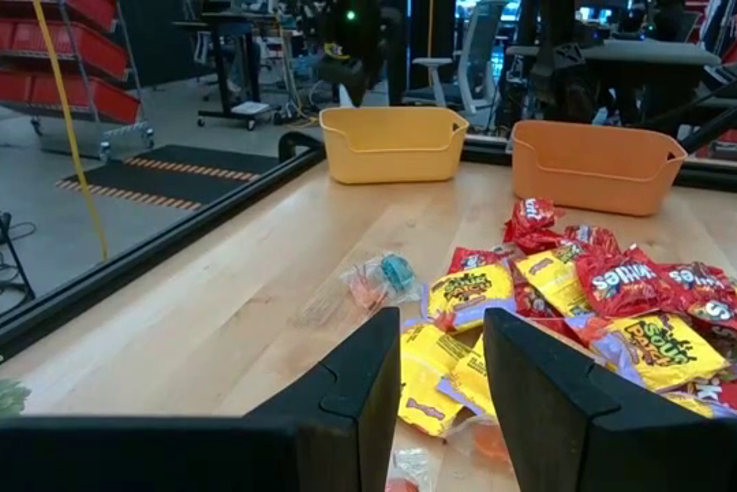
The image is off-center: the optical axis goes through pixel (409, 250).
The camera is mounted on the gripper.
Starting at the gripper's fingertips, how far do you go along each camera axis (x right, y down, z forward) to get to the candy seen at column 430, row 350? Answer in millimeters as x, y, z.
[4, 48, 188]

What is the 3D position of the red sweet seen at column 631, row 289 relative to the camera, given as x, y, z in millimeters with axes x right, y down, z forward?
[157, 27, 311]

